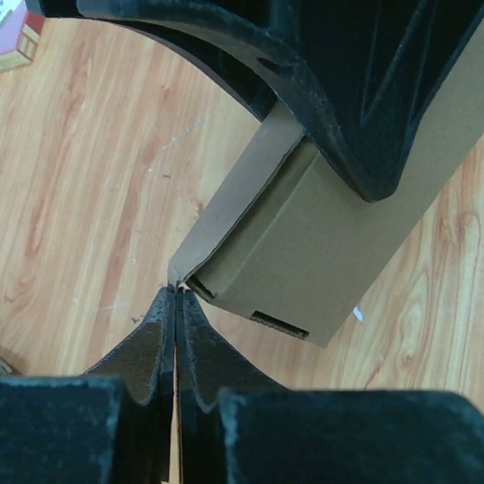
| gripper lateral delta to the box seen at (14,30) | left: 17 centimetres |
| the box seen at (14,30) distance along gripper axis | 37 centimetres |
